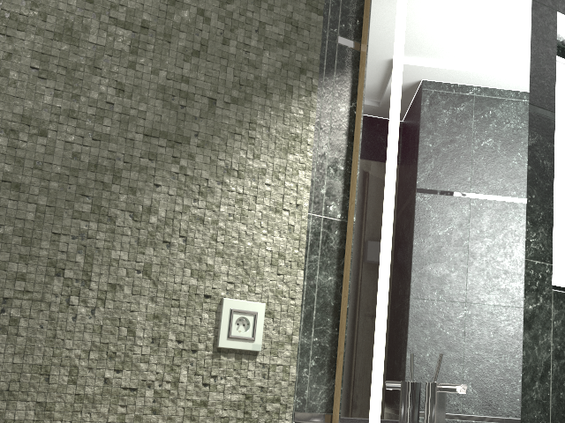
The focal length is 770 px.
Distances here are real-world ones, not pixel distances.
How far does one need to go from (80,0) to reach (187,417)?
1076 mm

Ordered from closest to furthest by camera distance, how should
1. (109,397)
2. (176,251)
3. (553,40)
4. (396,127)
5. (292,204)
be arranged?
(109,397) → (176,251) → (292,204) → (396,127) → (553,40)

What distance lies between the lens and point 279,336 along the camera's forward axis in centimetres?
210

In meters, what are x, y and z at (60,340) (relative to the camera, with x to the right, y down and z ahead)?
(-0.51, 0.30, 1.85)

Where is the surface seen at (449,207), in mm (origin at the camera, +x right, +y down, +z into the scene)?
(528, -13, 2395)

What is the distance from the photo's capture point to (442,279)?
2.34 meters

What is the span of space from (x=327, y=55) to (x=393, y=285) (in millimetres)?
718

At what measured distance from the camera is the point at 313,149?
7.40 feet

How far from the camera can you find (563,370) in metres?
2.58

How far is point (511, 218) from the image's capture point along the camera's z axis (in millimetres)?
2511

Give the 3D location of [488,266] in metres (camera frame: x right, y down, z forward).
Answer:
(0.66, 0.18, 2.43)

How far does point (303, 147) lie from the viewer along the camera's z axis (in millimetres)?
2234

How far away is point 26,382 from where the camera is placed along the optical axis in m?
1.80

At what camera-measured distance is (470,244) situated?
7.91 feet

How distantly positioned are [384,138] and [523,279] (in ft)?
2.26

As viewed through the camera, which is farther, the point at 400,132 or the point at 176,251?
the point at 400,132

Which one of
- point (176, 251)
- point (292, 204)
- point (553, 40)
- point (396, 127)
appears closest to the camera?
point (176, 251)

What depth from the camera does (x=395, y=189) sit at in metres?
2.31

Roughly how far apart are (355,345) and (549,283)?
865mm

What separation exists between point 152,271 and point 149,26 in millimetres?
644

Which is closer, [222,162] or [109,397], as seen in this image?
[109,397]

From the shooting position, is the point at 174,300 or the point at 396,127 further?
the point at 396,127

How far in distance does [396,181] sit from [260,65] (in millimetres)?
528
